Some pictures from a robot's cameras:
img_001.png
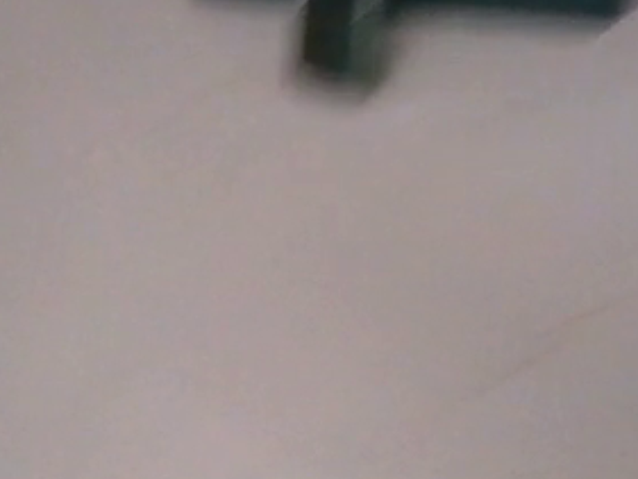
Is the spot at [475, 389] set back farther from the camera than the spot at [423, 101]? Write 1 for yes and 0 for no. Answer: 0
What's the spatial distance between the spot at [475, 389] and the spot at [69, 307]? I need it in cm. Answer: 14.6 centimeters
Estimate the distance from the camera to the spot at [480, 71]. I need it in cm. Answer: 31.0 centimeters
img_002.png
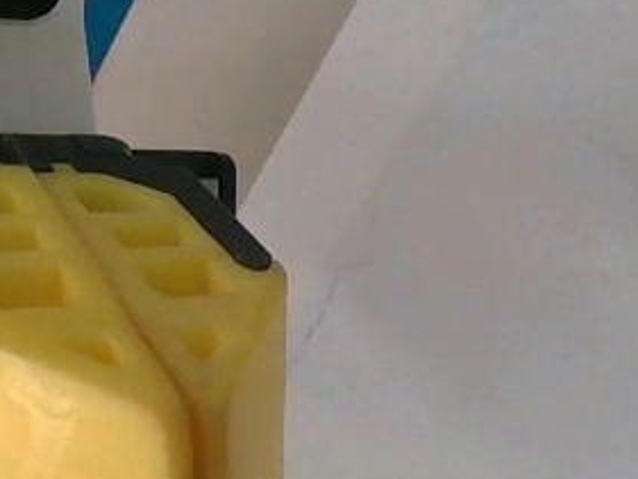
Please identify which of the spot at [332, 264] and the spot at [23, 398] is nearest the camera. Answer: the spot at [23, 398]
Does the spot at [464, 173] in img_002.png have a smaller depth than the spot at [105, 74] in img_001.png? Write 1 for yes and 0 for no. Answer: 0
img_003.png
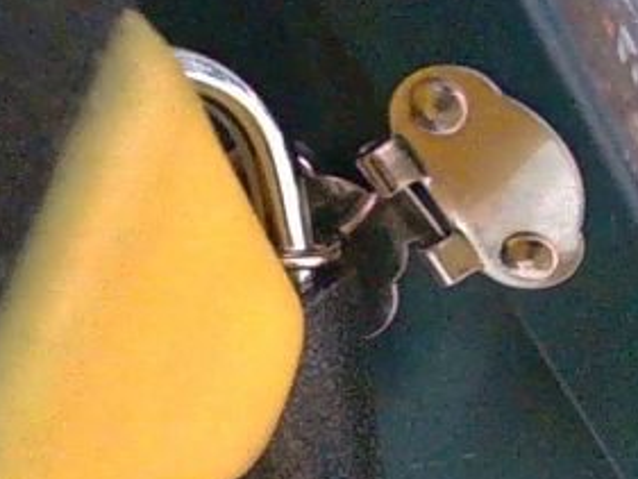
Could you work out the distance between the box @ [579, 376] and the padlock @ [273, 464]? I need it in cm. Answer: 3.5 centimeters
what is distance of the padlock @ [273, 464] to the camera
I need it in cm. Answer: 8.2 centimeters
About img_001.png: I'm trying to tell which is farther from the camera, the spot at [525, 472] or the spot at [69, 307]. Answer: the spot at [69, 307]
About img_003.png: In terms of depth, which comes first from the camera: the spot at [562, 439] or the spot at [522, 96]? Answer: the spot at [522, 96]
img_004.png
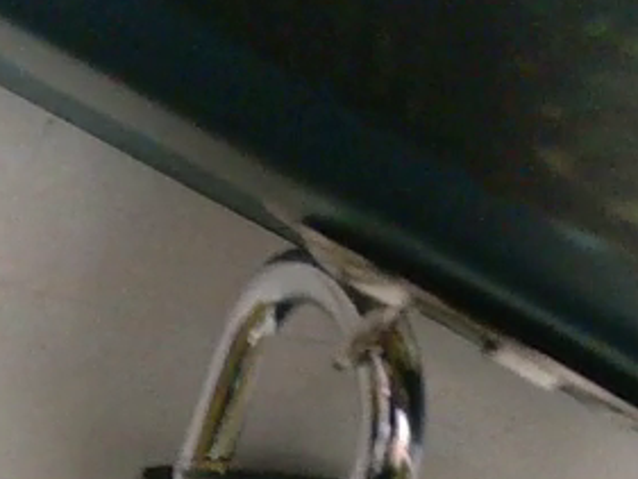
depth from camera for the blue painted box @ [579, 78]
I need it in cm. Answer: 3.7 centimeters
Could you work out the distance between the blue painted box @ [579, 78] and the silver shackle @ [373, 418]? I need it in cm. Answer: 3.8 centimeters
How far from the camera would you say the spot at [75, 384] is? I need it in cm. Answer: 10.4 centimeters
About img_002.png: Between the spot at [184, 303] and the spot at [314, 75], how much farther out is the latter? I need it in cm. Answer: 62.4 centimeters
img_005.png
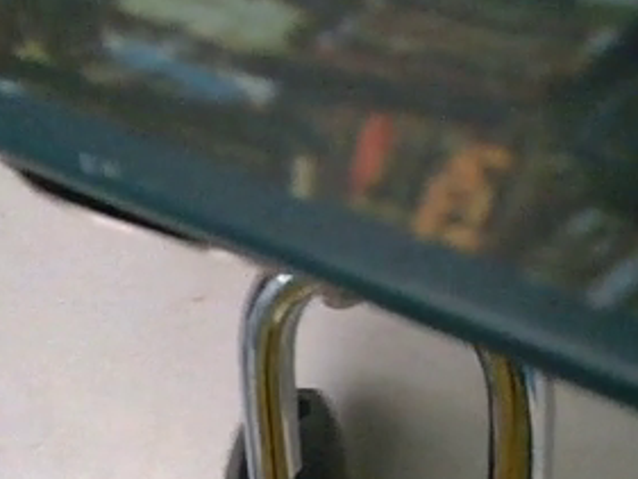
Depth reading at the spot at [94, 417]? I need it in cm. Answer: 13.7 centimeters
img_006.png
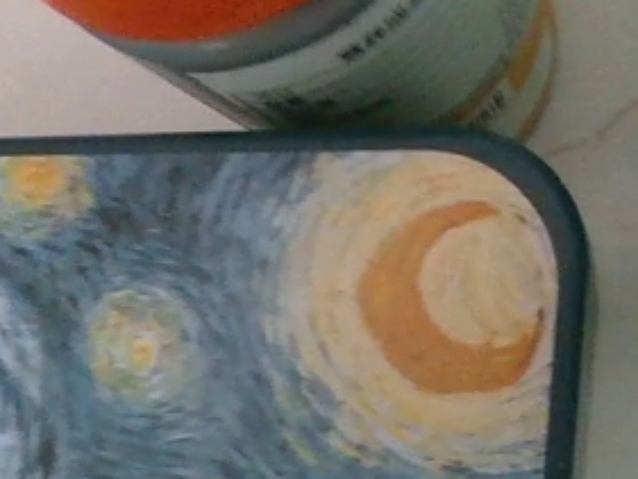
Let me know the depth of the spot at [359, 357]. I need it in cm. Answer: 9.6 centimeters
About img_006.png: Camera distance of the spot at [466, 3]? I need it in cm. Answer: 9.7 centimeters
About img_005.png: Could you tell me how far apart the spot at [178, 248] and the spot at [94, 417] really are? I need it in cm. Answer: 3.1 centimeters
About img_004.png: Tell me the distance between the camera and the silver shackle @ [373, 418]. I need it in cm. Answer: 6.9 centimeters
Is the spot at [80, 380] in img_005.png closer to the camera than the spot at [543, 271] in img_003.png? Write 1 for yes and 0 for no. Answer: 0
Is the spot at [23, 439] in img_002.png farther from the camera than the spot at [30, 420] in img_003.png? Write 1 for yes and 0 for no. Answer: 1
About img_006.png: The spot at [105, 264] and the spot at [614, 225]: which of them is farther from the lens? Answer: the spot at [614, 225]
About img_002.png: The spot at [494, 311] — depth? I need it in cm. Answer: 37.5 centimeters
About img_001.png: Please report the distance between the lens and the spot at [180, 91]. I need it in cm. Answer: 34.6 centimeters
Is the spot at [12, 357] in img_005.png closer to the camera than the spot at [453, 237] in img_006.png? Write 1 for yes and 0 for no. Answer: 0
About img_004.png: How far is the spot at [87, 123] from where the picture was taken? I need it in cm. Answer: 10.2 centimeters
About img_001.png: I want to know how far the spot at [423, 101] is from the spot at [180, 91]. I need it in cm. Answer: 9.5 centimeters
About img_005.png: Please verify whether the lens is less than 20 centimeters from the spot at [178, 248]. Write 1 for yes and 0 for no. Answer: 1
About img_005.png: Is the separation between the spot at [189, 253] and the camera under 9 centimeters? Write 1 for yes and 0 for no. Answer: 0
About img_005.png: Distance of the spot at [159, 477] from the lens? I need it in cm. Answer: 13.0 centimeters
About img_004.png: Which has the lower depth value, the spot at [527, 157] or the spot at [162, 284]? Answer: the spot at [527, 157]
